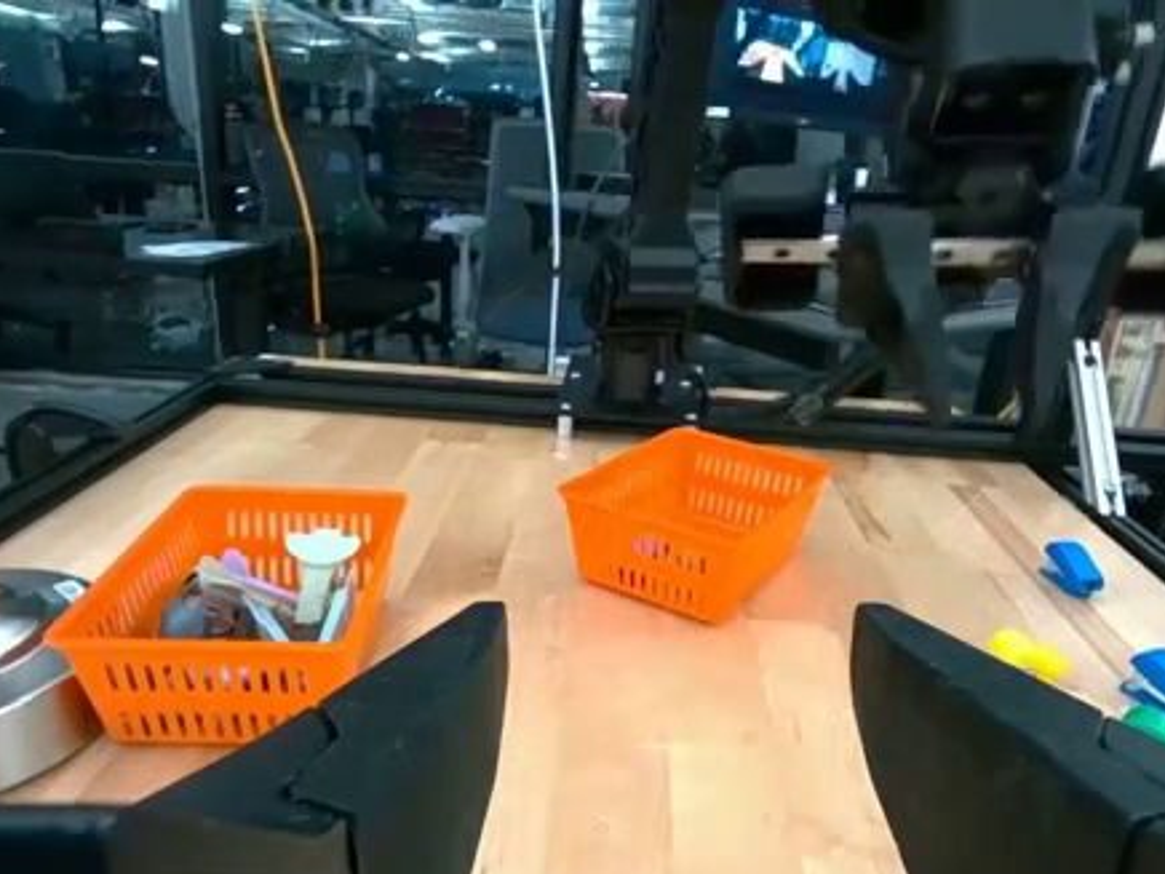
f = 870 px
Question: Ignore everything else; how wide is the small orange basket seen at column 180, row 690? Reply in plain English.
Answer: Measured across, the small orange basket seen at column 180, row 690 comes to 11.9cm.

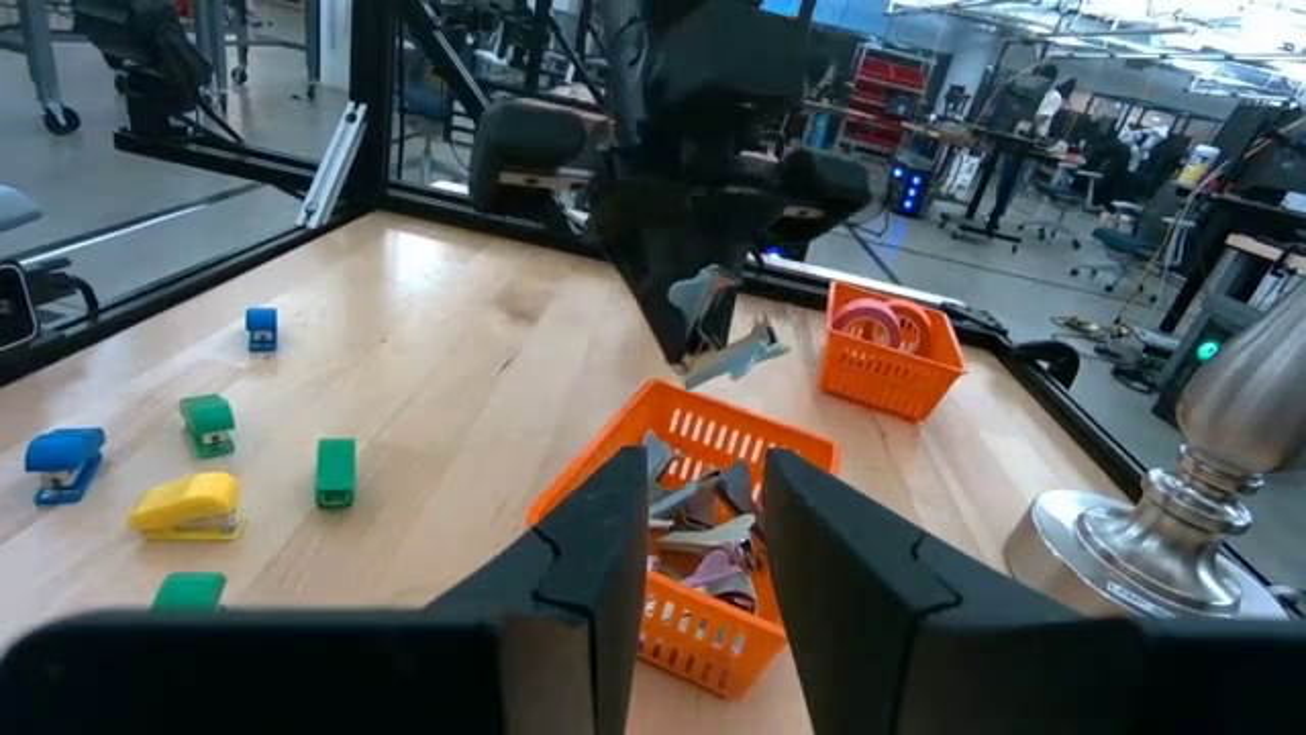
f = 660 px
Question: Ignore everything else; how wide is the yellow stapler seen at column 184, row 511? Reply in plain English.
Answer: Measured across, the yellow stapler seen at column 184, row 511 comes to 2.7cm.

